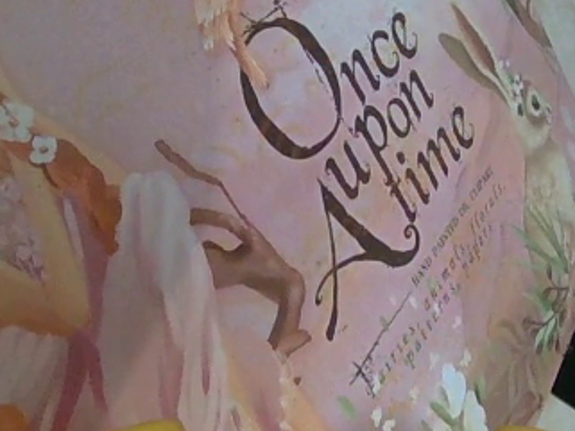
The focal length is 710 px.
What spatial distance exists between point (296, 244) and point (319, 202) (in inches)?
0.41

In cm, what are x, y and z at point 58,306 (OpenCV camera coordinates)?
(-3.1, 1.2, 9.7)

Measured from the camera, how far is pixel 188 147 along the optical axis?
0.12 meters

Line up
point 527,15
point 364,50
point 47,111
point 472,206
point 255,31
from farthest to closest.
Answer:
point 527,15 → point 472,206 → point 364,50 → point 255,31 → point 47,111

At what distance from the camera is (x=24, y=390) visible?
92 mm

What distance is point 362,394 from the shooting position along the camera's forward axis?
0.14 m

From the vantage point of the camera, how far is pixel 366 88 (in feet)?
0.48

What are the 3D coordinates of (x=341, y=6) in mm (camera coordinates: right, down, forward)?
(11, -43, 145)

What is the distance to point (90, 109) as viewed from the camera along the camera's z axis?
0.10 meters

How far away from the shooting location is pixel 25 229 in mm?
96

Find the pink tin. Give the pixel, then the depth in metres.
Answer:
[308,126], 0.135 metres

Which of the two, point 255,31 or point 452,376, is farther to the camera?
point 452,376

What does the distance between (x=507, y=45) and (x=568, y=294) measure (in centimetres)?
7.3

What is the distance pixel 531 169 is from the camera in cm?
19.3

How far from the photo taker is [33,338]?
9.4 cm

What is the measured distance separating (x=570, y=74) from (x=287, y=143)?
357 mm

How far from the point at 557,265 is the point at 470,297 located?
0.05 meters

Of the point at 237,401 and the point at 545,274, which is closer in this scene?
the point at 237,401
